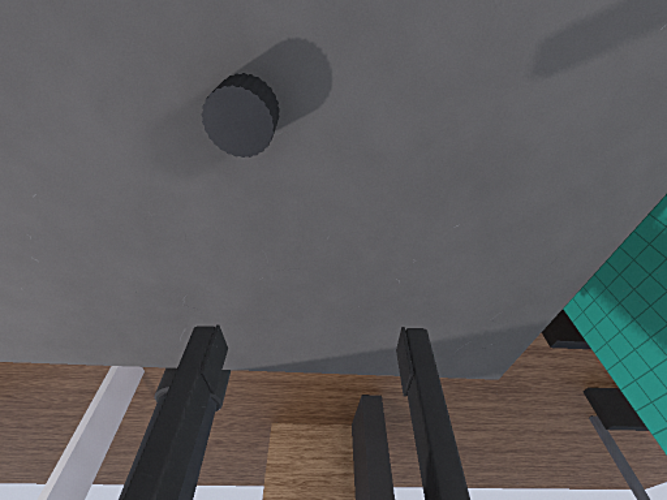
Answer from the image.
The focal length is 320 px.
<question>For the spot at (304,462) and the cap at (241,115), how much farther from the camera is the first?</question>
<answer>2.108 meters</answer>
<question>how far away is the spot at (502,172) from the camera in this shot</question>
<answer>0.232 meters</answer>
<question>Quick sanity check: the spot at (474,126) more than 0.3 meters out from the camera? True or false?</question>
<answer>false</answer>
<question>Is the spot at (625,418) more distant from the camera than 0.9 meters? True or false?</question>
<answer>true</answer>
